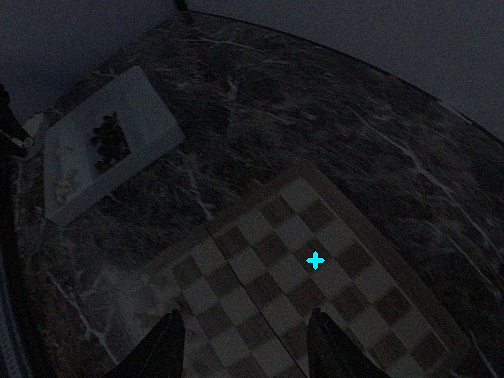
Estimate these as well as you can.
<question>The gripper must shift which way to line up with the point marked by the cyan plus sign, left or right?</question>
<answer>right</answer>
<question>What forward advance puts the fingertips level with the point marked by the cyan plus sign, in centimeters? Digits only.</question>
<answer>13.7</answer>
